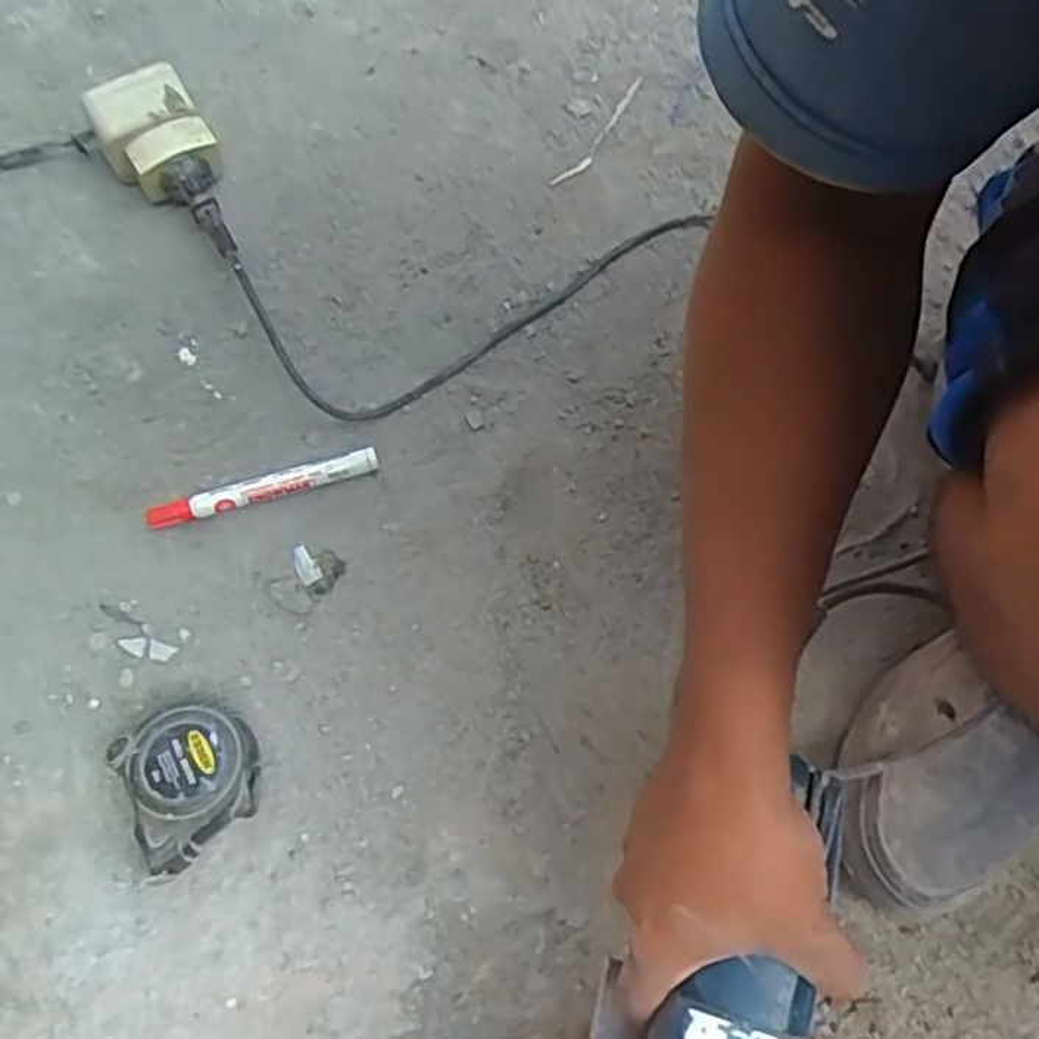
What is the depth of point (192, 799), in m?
0.48
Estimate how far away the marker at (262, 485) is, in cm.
59.2
